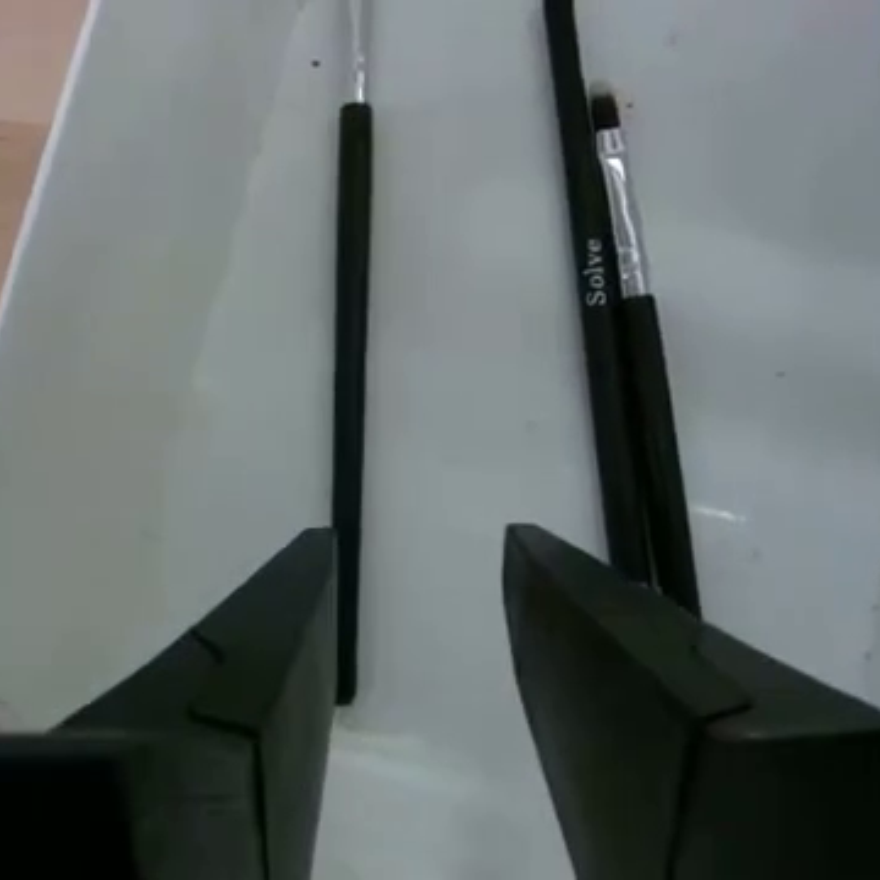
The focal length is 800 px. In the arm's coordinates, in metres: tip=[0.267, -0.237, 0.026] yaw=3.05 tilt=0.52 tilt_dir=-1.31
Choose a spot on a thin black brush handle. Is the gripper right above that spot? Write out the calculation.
Thin black brush handle: at (355, 147)
Where the gripper would land: (456, 567)
Error right in the picture ≈ -0.017 m
Error up in the picture ≈ 0.077 m
Picture right, in the arm's axes = (cos(yaw), sin(yaw)) = (cos(3.05), sin(3.05)) = (-0.996, 0.091)
Picture up, in the arm's axes = (-sin(yaw), cos(yaw)) = (-0.091, -0.996)
Move = error right × picture right + error up × picture up = -0.017 × (-0.996, 0.091) + 0.077 × (-0.091, -0.996) = (0.010, -0.078) m
Target = tip + move = (0.267, -0.237) + (0.010, -0.078) = (0.277, -0.315) m
Length of the move = √(0.010² + (-0.078)²) = 0.079 m
Lined up (within 0.02 m)? 0.079 ≥ 0.02, so no
